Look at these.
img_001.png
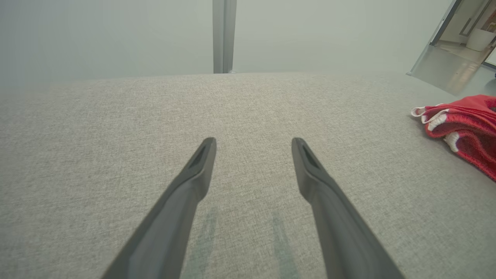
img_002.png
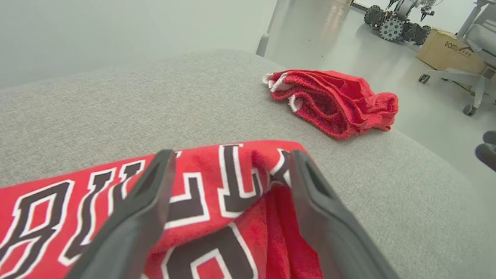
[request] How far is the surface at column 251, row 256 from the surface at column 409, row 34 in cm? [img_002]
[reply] 380.0 cm
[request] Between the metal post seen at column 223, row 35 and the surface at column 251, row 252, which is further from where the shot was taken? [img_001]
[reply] The metal post seen at column 223, row 35
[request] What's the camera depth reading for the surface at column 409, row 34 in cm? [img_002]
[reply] 329.3 cm
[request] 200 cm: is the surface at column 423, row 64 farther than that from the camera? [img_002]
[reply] Yes
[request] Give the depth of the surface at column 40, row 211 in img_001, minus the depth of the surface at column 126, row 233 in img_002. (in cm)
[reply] 5.3 cm
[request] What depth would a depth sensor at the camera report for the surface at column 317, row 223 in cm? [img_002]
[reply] 8.0 cm
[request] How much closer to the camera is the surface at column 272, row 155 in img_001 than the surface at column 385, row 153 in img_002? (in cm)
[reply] 23.6 cm
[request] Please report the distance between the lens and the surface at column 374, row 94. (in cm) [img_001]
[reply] 34.1 cm
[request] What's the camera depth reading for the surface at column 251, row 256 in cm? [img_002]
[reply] 13.9 cm
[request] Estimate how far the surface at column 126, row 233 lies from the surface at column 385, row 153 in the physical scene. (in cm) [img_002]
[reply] 41.6 cm
